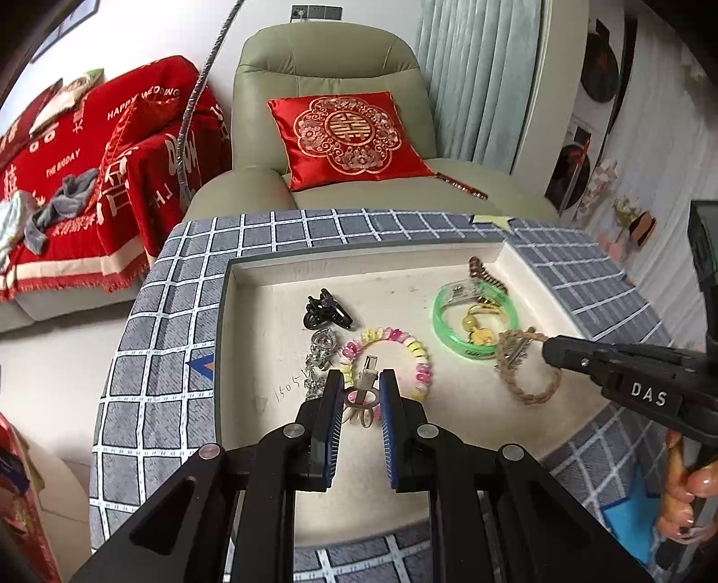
Between the surface at (514, 163) and the surface at (522, 309), the one that comes first in depth is the surface at (522, 309).
A string stretched from the surface at (522, 309) to the surface at (514, 163) would measure ninety-two centimetres.
The surface at (345, 430) is at a depth of sixteen centimetres.
From the lens, the surface at (444, 166) is about eighty-two centimetres away.
From where the picture was taken, the surface at (466, 358) is about twenty centimetres away.
